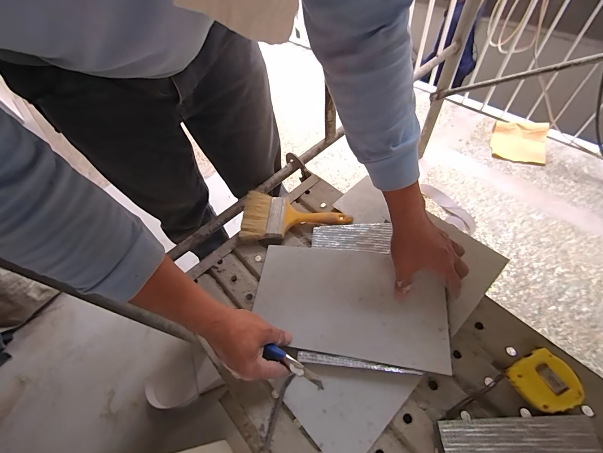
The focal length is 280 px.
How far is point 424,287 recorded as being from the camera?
0.44 meters

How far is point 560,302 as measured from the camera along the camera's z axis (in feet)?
3.02

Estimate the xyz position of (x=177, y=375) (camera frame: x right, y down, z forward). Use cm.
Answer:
(-39.0, 46.9, 87.8)

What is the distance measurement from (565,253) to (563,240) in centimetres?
5.5

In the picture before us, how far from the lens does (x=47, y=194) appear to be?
0.24 m

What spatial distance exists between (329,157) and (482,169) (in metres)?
0.68

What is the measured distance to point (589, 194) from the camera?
1.12 meters

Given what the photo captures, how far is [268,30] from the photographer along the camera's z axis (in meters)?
0.18

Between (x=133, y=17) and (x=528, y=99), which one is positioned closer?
(x=133, y=17)

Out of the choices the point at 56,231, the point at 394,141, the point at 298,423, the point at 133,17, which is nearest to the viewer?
the point at 133,17

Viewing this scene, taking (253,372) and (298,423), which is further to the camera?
(298,423)

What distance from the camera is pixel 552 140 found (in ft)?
4.22

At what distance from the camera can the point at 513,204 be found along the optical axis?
1101 mm

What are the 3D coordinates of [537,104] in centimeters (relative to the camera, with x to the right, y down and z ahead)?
(98.8, -51.1, 116.3)

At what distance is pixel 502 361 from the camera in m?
0.42

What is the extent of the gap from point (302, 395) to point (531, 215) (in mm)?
1149

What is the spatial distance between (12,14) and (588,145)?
66.87 inches

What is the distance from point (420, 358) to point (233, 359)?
0.26 m

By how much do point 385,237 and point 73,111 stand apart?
52.1 cm

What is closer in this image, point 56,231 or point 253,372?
point 56,231

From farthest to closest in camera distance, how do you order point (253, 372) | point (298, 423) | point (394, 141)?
point (298, 423) → point (253, 372) → point (394, 141)

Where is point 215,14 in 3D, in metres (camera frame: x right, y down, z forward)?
(-0.055, -0.134, 0.176)

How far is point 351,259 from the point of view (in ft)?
1.61
